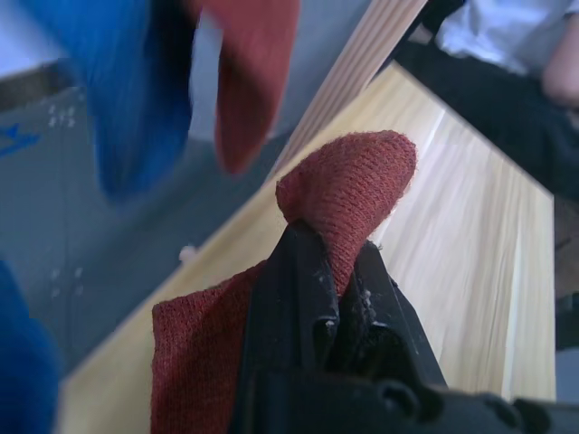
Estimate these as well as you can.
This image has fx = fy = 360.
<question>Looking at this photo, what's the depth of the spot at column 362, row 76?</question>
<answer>around 43.2 centimeters</answer>
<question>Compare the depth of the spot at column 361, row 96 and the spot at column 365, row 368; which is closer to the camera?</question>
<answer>the spot at column 365, row 368</answer>
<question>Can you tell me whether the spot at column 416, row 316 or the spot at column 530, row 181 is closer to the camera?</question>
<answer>the spot at column 416, row 316</answer>
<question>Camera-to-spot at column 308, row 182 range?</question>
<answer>around 8.3 centimeters</answer>
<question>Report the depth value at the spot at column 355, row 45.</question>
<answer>around 42.7 centimeters</answer>
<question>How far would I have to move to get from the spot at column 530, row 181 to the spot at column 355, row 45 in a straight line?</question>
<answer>around 25.0 centimeters</answer>
